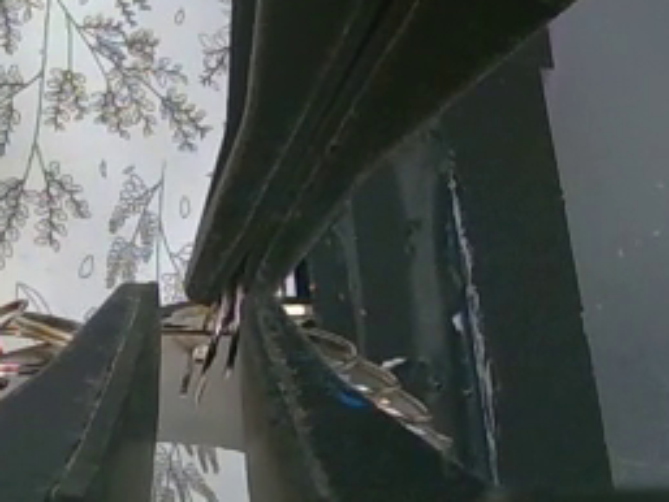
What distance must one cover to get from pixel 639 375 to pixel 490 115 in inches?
4.44

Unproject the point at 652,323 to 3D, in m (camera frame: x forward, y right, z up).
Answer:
(0.412, 0.120, -0.027)

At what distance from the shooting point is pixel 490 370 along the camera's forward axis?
355mm

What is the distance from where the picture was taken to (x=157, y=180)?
0.965 feet

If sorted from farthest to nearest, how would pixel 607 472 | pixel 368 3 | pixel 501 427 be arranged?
pixel 607 472 > pixel 501 427 > pixel 368 3

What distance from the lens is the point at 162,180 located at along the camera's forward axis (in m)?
0.295

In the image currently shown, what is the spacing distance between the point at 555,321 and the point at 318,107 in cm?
26.4

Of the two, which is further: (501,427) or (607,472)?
(607,472)

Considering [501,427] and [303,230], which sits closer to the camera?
[303,230]

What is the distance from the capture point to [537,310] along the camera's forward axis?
0.374 metres

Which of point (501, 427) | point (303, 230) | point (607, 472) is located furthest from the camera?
point (607, 472)

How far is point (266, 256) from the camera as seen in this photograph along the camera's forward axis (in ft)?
0.490

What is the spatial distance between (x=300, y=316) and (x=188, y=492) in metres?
0.066

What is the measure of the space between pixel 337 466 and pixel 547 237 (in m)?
0.313

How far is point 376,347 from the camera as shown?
1.088 feet

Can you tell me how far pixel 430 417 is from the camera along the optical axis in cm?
33.8

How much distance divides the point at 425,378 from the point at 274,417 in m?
0.247

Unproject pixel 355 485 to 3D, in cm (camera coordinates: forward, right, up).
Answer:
(7.9, 0.1, -1.8)

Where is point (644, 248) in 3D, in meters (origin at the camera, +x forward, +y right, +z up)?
(0.418, 0.120, 0.002)

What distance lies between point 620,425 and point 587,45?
5.94 inches

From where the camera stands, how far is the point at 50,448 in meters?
0.085

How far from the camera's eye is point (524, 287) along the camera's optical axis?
373mm
